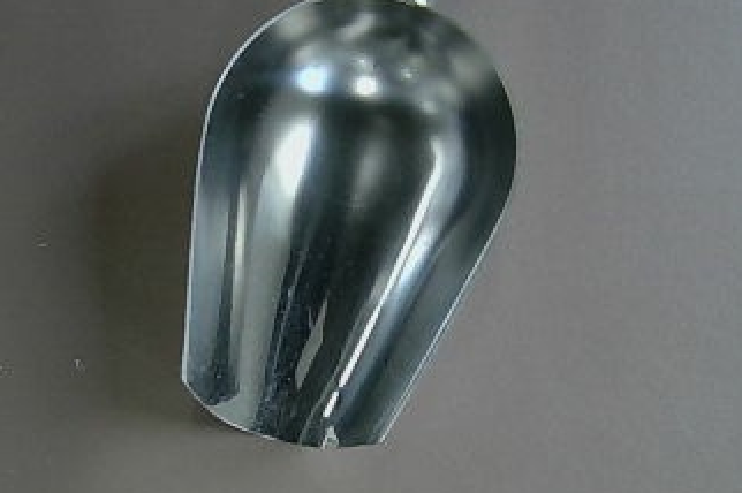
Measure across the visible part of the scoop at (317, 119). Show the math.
Actual span ≈ 9.6 cm
Edge pixels: (207, 110), (515, 137)
Span in pixels = √((515 - 207)² + (137 - 110)²) = 309 px
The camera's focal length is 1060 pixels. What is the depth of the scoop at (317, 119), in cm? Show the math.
Distance from the camera = focal length · actual span / span in pixels = 1060 · 9.6 / 309 = 32.9 cm
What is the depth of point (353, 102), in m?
0.351
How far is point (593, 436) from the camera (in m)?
0.374
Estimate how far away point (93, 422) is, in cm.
37.5
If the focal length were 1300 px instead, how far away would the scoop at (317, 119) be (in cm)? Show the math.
Distance from the camera = focal length · actual span / span in pixels = 1300 · 9.6 / 309 = 40.4 cm
